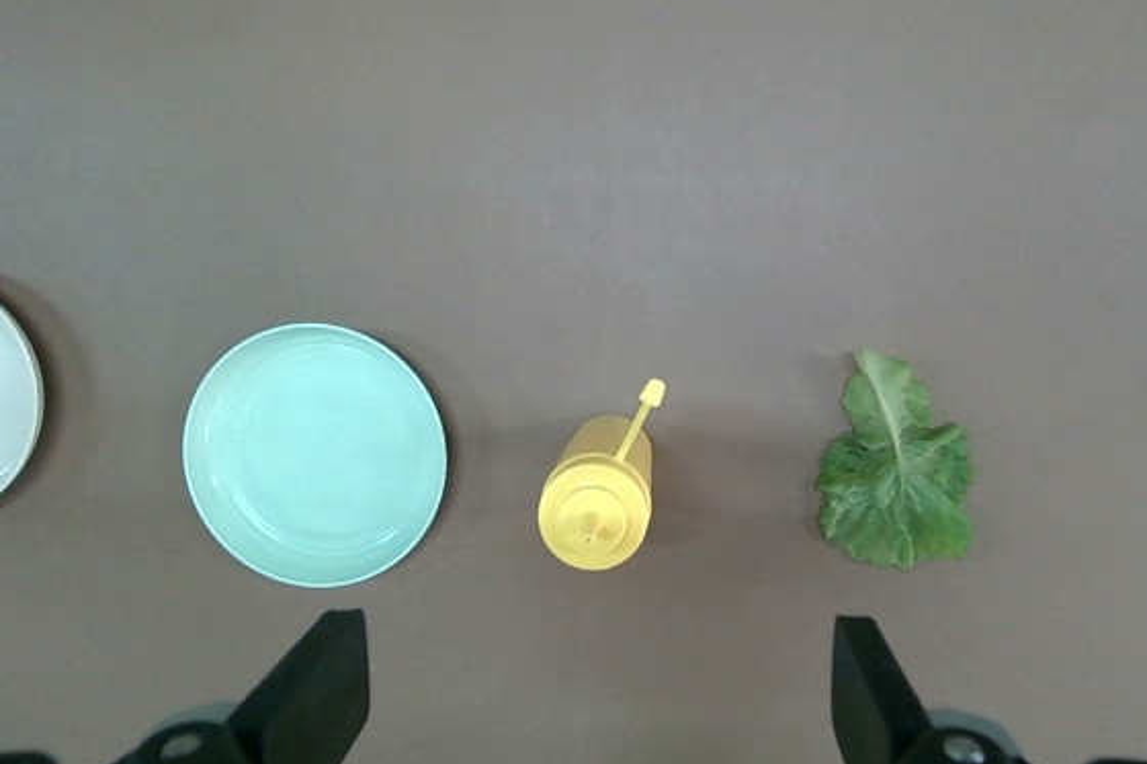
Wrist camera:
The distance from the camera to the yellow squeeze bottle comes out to 429 mm.
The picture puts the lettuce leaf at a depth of 574 mm.
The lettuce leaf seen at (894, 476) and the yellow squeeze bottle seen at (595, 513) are 251 mm apart.
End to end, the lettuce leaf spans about 153 mm.
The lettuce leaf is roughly 107 mm across.
